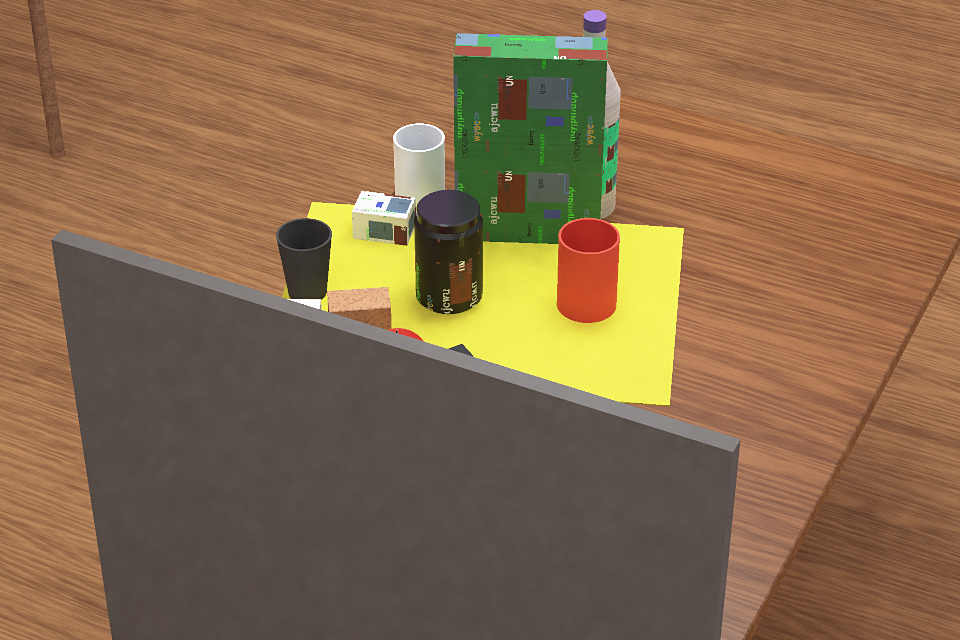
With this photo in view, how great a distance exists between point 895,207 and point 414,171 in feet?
2.200

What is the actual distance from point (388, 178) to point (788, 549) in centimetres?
181.1

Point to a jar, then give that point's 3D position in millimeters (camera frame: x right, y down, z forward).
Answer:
(448, 252), at (-40, -86, 2720)

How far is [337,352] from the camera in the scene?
7.087ft

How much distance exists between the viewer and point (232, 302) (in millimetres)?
2188

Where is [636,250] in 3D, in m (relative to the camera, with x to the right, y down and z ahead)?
(0.212, -0.094, 2.899)

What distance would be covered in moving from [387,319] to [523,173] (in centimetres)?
28.8

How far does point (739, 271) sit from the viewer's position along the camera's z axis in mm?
2865

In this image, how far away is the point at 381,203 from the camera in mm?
2905

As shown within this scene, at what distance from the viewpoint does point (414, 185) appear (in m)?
2.948

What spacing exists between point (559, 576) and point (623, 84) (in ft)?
7.534

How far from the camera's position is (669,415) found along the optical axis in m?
2.634

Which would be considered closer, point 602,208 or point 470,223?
point 470,223

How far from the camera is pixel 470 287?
9.080ft

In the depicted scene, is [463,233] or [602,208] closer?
[463,233]

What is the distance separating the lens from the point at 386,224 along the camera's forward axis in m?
2.892

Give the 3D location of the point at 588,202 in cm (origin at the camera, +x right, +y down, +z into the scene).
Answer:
(14.5, -15.7, 286.5)

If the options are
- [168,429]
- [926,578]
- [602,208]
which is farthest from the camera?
[926,578]

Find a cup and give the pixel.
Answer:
(305, 257)
